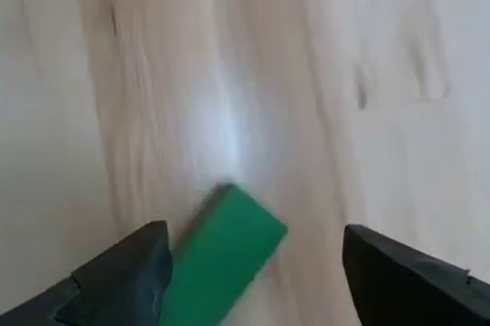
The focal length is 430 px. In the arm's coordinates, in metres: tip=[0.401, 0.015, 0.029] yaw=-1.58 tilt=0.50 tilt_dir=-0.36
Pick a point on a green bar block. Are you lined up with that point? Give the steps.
Green bar block: pixel (233, 239)
Where the gripper would land: (242, 234)
Offset right in the image ≈ -0.003 m
Offset up in the image ≈ -0.001 m
Image right, in the arm's axes = (cos(yaw), sin(yaw)) = (cos(-1.58), sin(-1.58)) = (-0.009, -1.000)
Image up, in the arm's axes = (-sin(yaw), cos(yaw)) = (1.000, -0.009)
Move = offset right · image right + offset up · image up = -0.003 · (-0.009, -1.000) + (-0.001) · (1.000, -0.009) = (-0.001, 0.003) m
Goal = tip + move = (0.401, 0.015) + (-0.001, 0.003) = (0.400, 0.018) m
Distance to move = √((-0.001)² + 0.003²) = 0.003 m
Lined up (within 0.02 m)? 0.003 < 0.02, so yes
